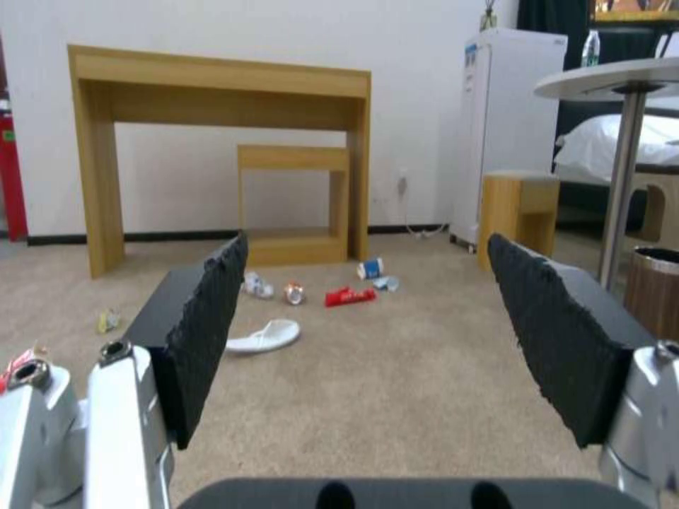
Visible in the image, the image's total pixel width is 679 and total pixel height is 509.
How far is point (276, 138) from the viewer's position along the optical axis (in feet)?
7.453

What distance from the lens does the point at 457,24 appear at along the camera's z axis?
8.099 ft

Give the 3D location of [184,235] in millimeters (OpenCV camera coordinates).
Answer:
(-1012, -97, 2194)

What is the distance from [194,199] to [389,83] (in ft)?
4.823

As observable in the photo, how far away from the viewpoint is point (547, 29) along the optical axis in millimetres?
2633

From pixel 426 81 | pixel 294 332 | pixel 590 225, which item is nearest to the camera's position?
pixel 294 332

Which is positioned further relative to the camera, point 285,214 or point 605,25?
point 285,214

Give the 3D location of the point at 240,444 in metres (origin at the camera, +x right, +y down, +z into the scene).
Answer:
(-0.215, 0.306, 0.727)

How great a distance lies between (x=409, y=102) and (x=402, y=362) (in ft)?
6.022

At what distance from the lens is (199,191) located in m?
2.193

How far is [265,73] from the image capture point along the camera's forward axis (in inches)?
63.60

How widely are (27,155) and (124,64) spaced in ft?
3.202

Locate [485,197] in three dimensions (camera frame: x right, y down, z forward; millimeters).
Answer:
(803, -239, 1846)

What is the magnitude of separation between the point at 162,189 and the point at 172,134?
0.267 m

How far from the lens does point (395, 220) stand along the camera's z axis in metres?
2.575

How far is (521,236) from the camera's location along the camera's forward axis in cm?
189.3

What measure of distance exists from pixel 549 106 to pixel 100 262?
8.532 ft

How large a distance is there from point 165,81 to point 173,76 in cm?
4.1

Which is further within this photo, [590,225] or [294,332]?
[590,225]

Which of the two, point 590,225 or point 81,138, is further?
point 590,225

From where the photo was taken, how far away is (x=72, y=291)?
1.420 m

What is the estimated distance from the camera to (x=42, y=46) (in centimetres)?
186.9

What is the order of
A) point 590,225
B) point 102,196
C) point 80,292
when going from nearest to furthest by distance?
1. point 80,292
2. point 102,196
3. point 590,225
